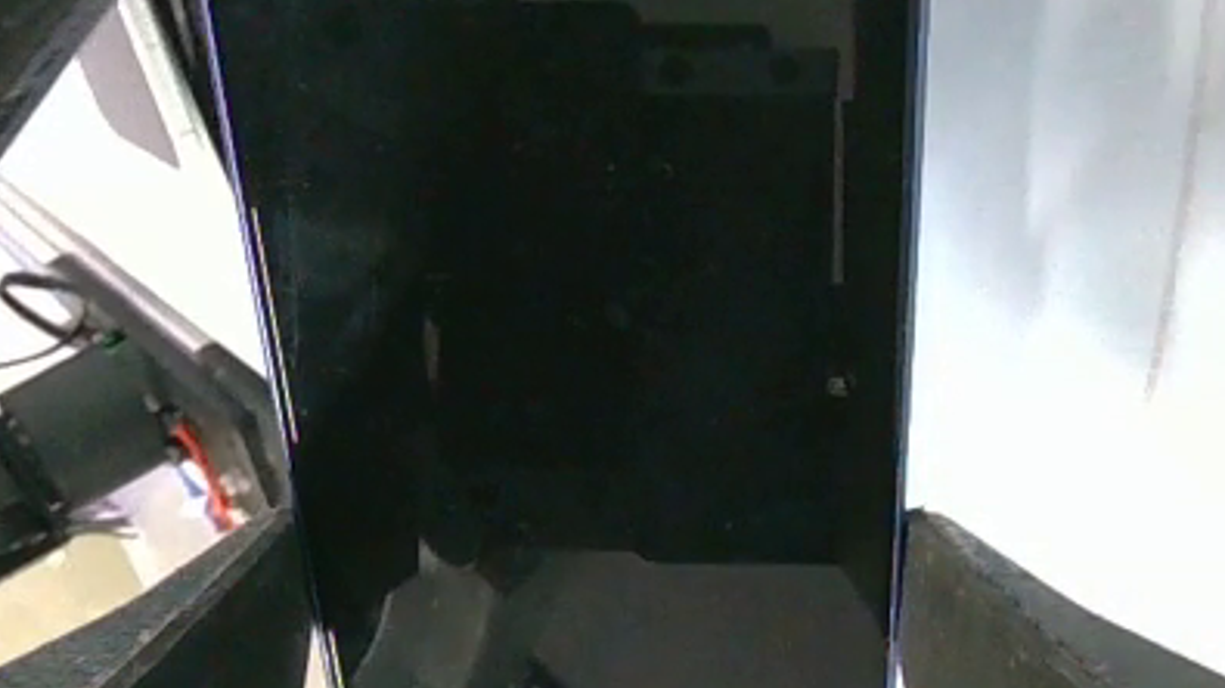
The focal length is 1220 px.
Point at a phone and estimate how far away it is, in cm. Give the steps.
Position in the image: (565, 38)
Endpoints: (271, 352), (906, 338)
Apparent size = √((906 − 271)² + (352 − 338)²) = 635 px
Physical size ≈ 7.0 cm
Distance = focal length × physical size ÷ apparent size = 1220 × 7.0 ÷ 635 = 13.4 cm
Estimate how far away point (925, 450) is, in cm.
19.5
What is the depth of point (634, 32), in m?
0.123
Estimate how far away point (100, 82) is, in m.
0.412
